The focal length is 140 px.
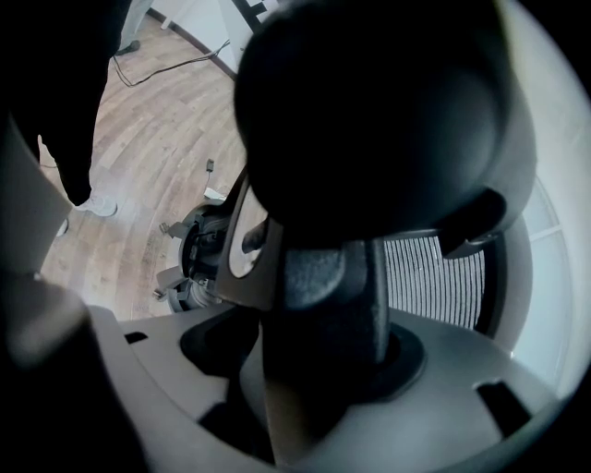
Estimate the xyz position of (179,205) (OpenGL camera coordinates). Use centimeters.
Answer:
(-77.4, 18.9, -74.6)

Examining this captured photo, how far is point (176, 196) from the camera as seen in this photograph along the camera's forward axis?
2.406 ft

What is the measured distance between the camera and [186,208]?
31.01 inches

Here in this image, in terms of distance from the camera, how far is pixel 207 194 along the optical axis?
0.862 metres

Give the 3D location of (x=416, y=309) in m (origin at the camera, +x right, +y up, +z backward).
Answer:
(0.581, -0.368, -0.502)

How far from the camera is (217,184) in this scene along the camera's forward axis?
3.264 feet

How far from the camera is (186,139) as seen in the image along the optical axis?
2.560 feet

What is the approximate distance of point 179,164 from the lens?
74.8 centimetres

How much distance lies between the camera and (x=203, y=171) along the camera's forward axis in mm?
900

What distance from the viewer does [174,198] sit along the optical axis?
2.350ft

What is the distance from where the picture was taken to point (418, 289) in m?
0.531
